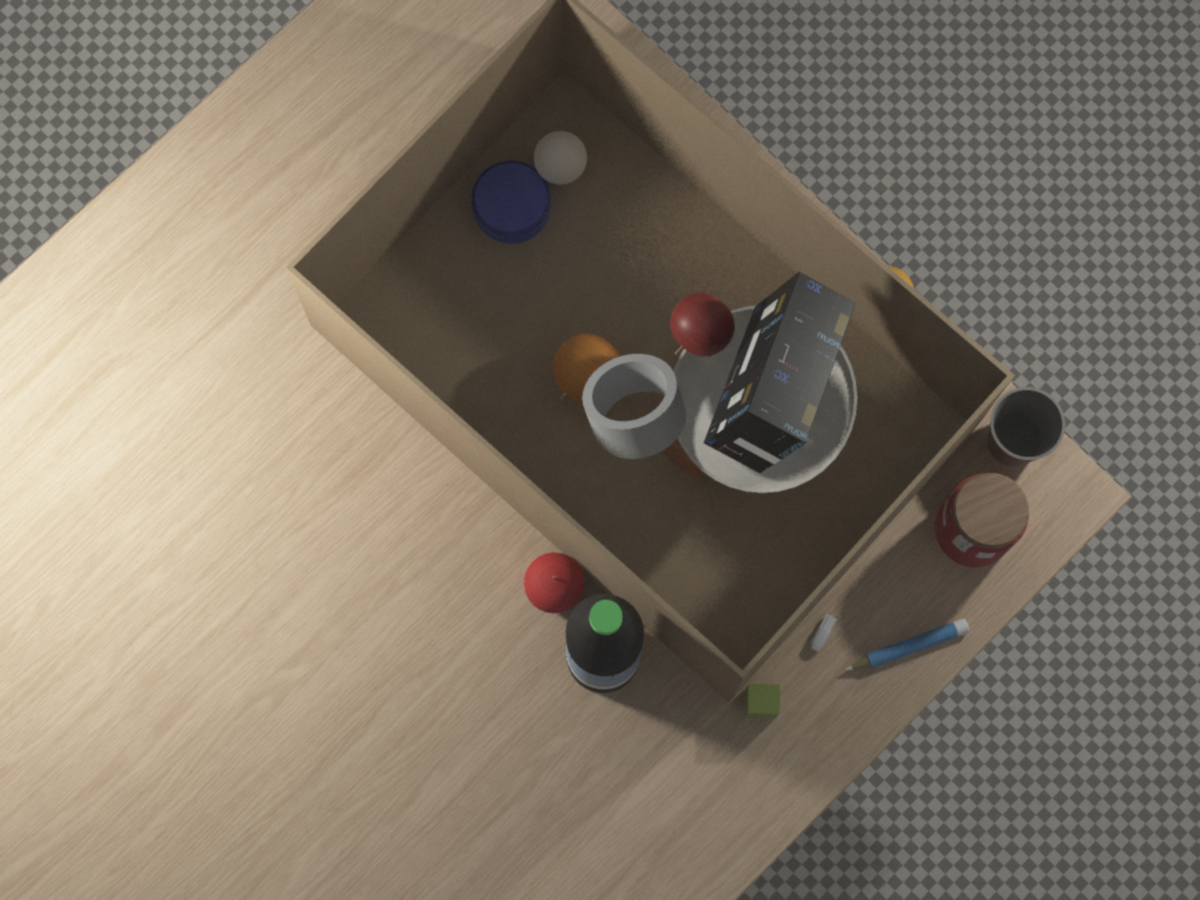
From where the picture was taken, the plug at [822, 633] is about 2.47 m away.
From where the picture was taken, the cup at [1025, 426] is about 2.52 m away.
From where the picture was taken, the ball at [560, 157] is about 2.51 m away.
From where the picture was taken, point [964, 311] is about 3.25 m away.
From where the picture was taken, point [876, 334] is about 2.52 m away.
